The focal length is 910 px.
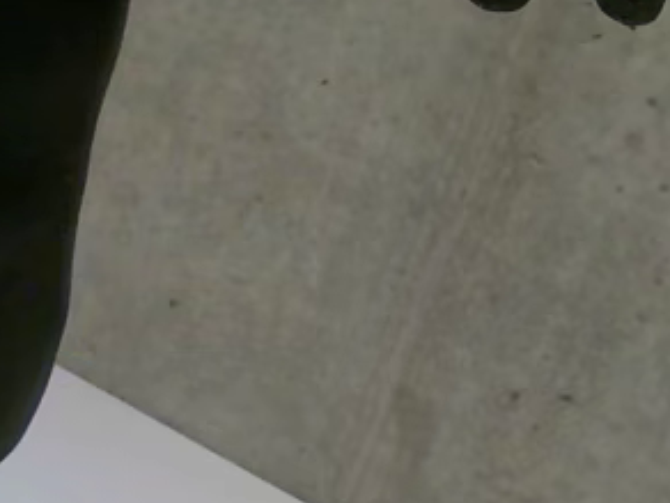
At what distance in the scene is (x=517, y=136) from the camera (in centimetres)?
65.9

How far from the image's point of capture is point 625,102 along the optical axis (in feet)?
2.040

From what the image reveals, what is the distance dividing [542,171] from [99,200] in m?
0.408

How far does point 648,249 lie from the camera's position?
0.610 m

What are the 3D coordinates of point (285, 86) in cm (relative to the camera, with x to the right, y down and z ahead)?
(-3.7, -13.1, 75.6)

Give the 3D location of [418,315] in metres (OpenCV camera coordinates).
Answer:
(0.065, 0.049, 0.691)

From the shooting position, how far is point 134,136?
828 millimetres

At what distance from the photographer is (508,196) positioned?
66.1cm

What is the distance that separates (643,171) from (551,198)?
68 millimetres

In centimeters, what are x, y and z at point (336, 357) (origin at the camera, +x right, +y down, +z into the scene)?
(0.2, 8.5, 72.4)

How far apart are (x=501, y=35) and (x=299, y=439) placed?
35.2 centimetres

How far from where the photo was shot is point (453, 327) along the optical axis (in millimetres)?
677

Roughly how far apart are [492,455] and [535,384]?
64mm

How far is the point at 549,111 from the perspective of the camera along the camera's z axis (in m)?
0.648

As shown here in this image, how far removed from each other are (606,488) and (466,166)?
0.842 feet

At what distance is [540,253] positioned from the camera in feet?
2.122

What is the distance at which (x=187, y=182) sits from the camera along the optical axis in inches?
31.49

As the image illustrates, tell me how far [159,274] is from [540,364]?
1.140 feet
